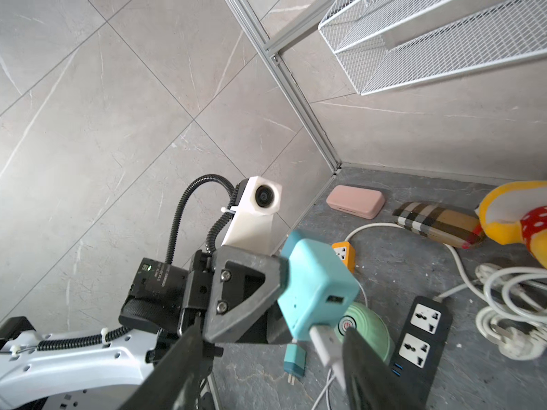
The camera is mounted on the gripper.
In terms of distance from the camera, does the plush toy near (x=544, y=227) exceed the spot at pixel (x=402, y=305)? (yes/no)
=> no
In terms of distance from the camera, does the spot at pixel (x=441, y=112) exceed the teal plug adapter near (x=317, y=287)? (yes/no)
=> yes
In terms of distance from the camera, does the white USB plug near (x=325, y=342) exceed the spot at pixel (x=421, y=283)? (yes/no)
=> no
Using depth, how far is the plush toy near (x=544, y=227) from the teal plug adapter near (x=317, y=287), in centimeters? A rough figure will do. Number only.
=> 35
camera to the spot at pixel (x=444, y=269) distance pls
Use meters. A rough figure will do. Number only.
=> 0.42
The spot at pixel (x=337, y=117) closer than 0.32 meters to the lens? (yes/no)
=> no
